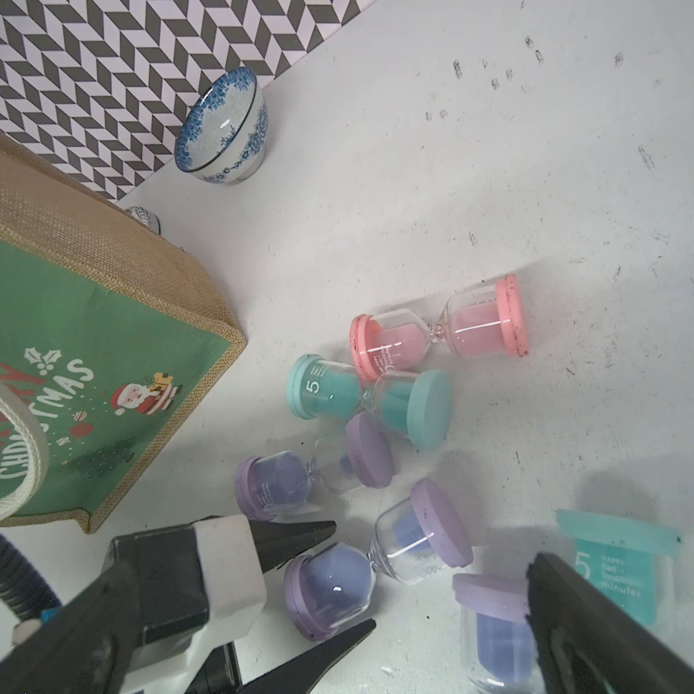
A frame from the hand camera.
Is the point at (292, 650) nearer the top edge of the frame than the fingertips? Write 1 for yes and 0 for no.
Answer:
0
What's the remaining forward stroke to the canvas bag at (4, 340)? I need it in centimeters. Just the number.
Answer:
16.6
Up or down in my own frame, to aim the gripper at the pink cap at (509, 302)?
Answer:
up
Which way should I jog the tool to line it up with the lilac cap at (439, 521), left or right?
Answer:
right
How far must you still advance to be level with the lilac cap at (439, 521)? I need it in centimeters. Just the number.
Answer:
8.3
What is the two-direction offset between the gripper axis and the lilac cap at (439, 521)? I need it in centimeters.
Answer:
6.6 to the right, then 7.0 down
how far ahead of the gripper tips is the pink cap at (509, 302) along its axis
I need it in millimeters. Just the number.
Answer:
137
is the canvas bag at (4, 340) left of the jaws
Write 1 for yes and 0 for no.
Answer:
1
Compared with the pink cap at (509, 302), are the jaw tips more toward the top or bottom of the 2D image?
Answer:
bottom
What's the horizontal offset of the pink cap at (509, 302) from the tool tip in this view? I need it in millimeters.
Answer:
105 to the right
